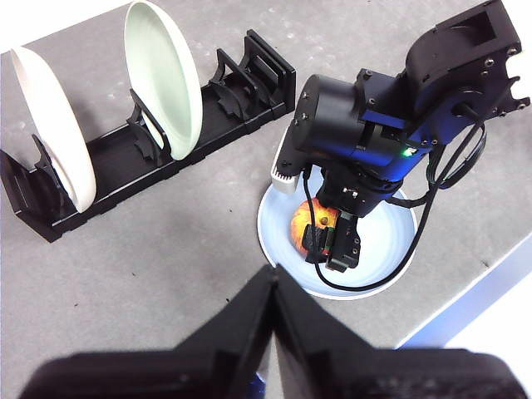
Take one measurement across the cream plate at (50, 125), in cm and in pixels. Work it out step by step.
True span ≈ 17.9 cm
Edge pixels: (20, 47), (90, 205)
Apparent span = √((90 − 20)² + (205 − 47)²) = 173 px
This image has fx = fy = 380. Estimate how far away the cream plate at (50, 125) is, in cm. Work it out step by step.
Distance from the camera = focal length × true span ÷ apparent span = 380 × 17.9 ÷ 173 = 39.3 cm
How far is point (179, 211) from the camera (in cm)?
51.7
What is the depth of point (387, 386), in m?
0.051
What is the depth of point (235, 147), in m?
0.569
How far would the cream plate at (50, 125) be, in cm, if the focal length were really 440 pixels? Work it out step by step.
Distance from the camera = focal length × true span ÷ apparent span = 440 × 17.9 ÷ 173 = 45.5 cm
